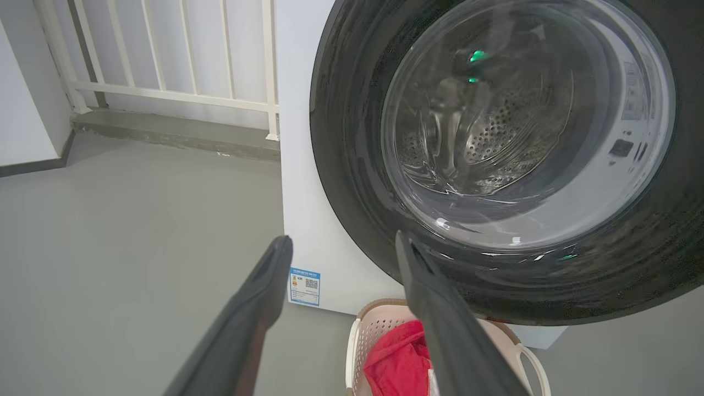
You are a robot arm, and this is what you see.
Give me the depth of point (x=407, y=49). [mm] 318 millimetres.
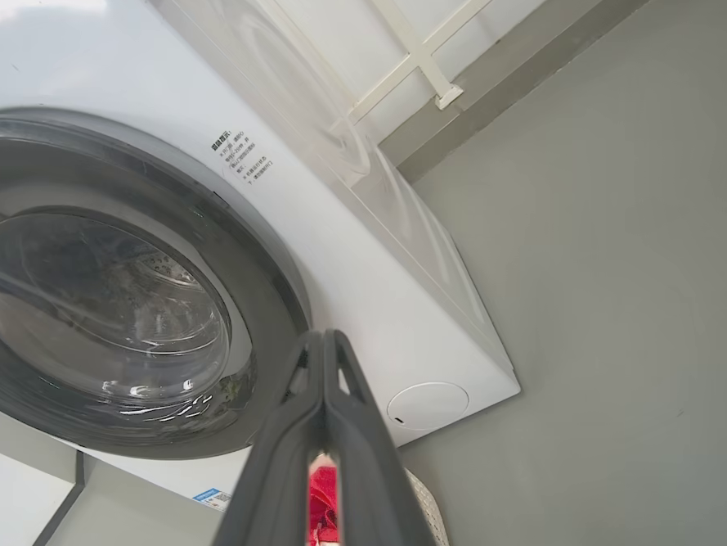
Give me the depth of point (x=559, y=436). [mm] 473 millimetres.
